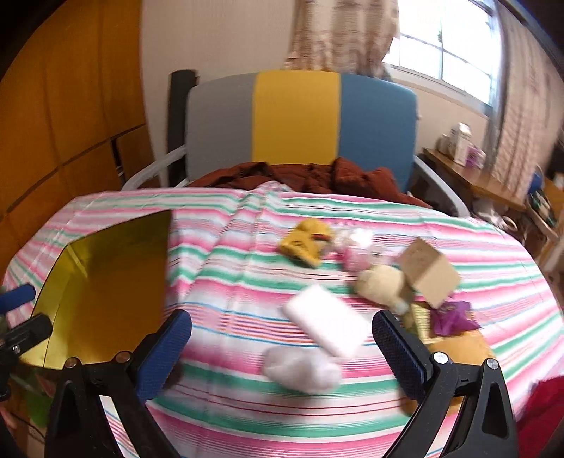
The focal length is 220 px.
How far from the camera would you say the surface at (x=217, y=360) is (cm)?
Looks like 19.6 centimetres.

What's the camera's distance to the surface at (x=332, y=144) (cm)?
It's roughly 84.9 centimetres from the lens.

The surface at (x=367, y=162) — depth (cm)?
85.6 centimetres or so.

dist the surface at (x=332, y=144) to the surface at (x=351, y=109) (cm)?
About 19.0 centimetres.

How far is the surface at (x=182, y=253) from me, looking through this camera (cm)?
About 32.8 centimetres.

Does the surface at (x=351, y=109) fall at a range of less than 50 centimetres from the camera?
no

